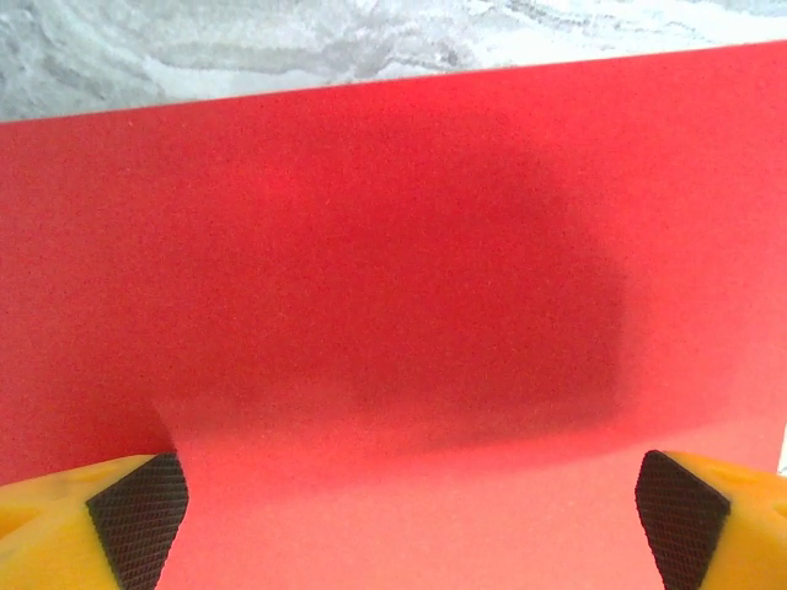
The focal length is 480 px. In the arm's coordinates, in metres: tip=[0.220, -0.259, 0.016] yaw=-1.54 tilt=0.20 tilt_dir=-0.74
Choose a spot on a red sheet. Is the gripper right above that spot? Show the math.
Red sheet: pixel (411, 314)
Spot straight below the gripper: (402, 458)
Offset right in the image ≈ 0.001 m
Offset up in the image ≈ 0.031 m
Image right, in the arm's axes = (cos(yaw), sin(yaw)) = (cos(-1.54), sin(-1.54)) = (0.031, -1.000)
Image up, in the arm's axes = (-sin(yaw), cos(yaw)) = (1.000, 0.031)
Move = offset right * image right + offset up * image up = 0.001 * (0.031, -1.000) + 0.031 * (1.000, 0.031) = (0.031, 0.000) m
Target = tip + move = (0.220, -0.259) + (0.031, 0.000) = (0.251, -0.259) m
Distance to move = sqrt(0.031^2 + 0.000^2) = 0.031 m
Lined up (within 0.02 m)? 0.031 >= 0.02, so no
